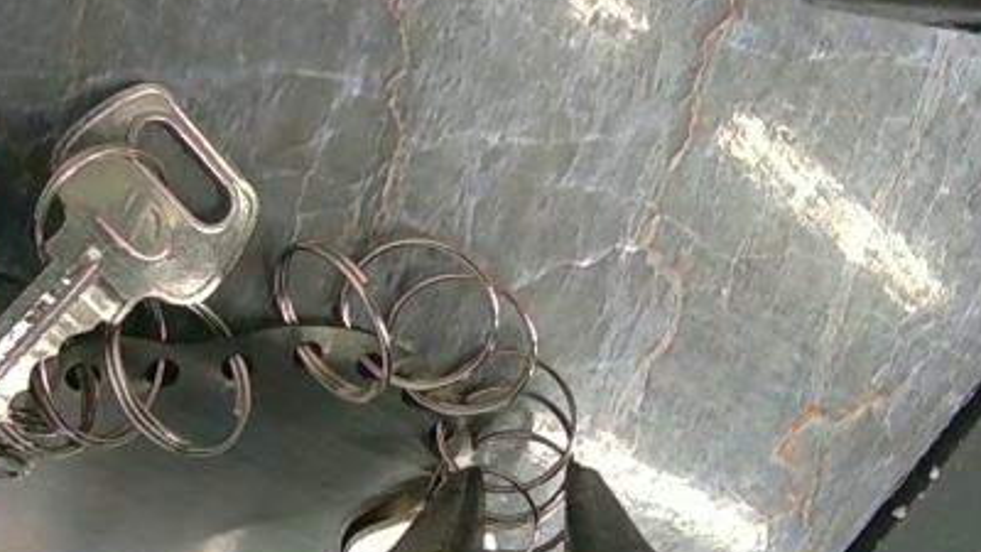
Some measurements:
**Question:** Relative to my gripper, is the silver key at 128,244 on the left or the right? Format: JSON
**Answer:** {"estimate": "left"}

